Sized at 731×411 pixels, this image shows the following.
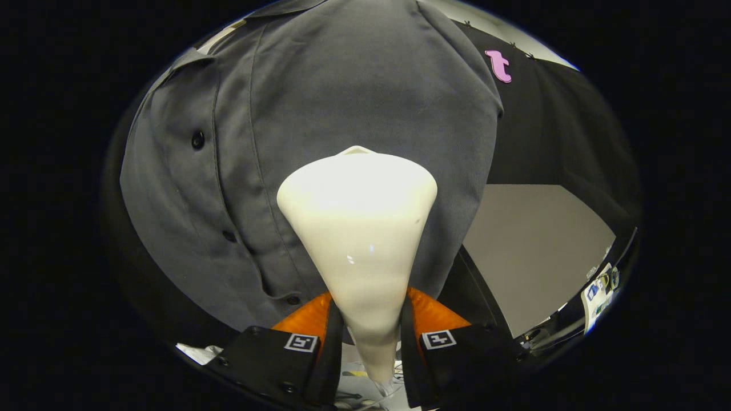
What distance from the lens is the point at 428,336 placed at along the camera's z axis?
2.60 inches

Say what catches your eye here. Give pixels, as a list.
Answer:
- cream steamer (358, 228)
- grey buttoned shirt (342, 91)
- pale floor (537, 245)
